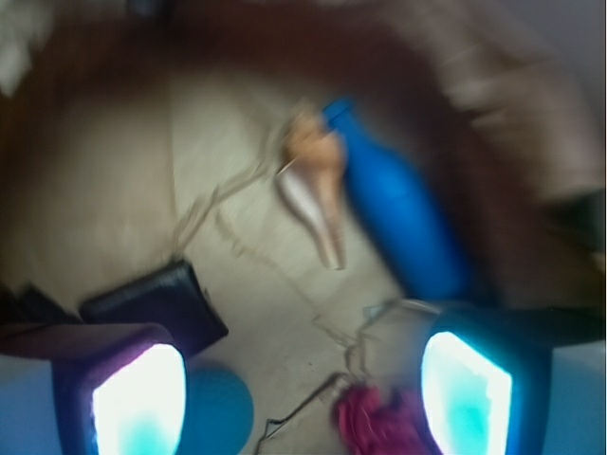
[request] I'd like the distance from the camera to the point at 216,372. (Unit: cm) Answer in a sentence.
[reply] The camera is separated from the point at 216,372 by 14.3 cm.
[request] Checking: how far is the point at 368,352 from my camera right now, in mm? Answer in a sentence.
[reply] Measured from the camera, the point at 368,352 is 172 mm away.
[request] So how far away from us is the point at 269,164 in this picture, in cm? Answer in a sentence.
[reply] In camera coordinates, the point at 269,164 has a depth of 17.3 cm.
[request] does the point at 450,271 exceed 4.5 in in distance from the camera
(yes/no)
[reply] Yes
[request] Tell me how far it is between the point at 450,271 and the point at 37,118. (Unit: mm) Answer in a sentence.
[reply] The estimated distance from the point at 37,118 to the point at 450,271 is 225 mm.
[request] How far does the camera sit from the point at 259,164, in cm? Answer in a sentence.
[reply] The point at 259,164 is at a depth of 17.2 cm.
